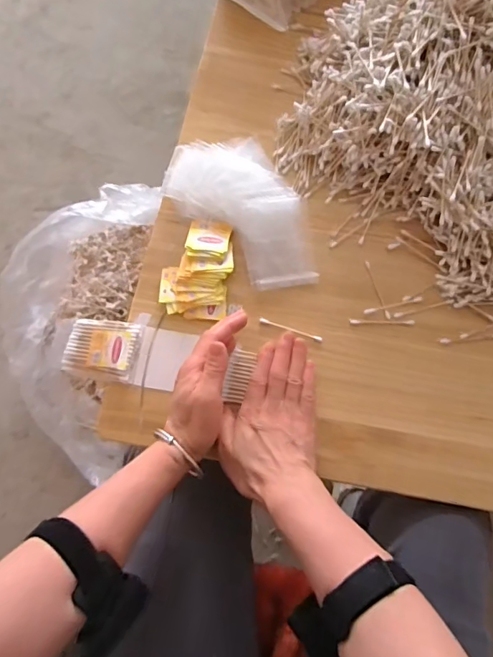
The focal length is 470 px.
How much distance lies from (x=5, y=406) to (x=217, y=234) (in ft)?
2.263

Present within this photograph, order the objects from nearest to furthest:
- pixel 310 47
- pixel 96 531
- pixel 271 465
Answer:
pixel 96 531, pixel 271 465, pixel 310 47

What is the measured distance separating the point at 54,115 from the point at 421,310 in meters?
0.987

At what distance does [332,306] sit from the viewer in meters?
0.497

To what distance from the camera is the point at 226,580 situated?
1.587 feet

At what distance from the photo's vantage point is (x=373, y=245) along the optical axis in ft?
1.642

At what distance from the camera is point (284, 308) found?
1.647ft

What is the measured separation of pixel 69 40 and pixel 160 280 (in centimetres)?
97.6

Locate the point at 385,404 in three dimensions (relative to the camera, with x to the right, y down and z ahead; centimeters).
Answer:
(14.2, 7.6, 47.7)

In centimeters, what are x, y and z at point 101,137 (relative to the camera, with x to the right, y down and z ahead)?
(-34.1, -45.3, 109.2)

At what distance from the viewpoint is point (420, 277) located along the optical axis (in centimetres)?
49.1

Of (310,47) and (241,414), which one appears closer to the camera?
(241,414)

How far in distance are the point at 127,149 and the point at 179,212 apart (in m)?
0.694

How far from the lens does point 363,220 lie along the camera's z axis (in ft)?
1.663

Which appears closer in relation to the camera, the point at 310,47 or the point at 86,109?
the point at 310,47

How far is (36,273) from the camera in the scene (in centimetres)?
83.4

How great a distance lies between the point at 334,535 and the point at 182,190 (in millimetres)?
370

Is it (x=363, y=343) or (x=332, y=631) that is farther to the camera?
(x=363, y=343)

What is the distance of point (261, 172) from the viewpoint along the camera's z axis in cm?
50.4

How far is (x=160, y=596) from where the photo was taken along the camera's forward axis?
0.446 m

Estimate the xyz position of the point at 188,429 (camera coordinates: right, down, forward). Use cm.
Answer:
(-4.8, 8.5, 41.6)

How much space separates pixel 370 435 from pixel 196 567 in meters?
0.205

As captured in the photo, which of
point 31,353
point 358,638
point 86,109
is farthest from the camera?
point 86,109
